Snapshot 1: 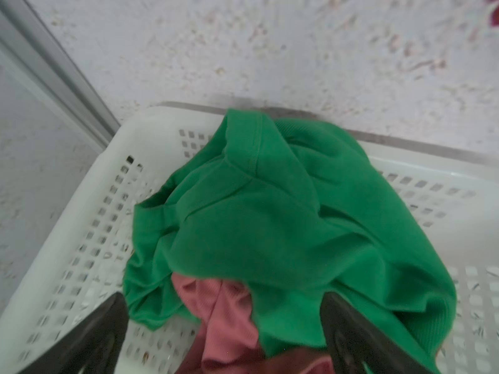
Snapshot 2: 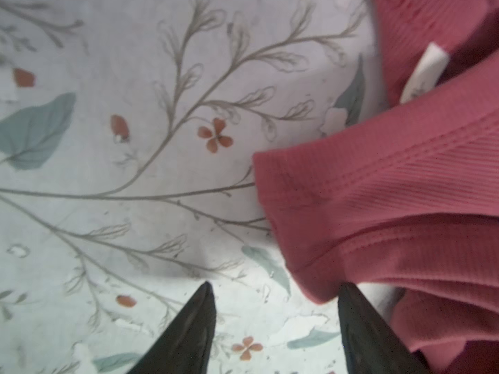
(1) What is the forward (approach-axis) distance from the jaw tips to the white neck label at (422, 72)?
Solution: In the pointing direction, the distance still to close between the jaws and the white neck label at (422, 72) is 0.9 inches.
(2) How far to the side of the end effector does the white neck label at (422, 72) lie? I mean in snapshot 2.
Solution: The arm's lateral step to align the jaws with the white neck label at (422, 72) is 2.0 inches to the right.
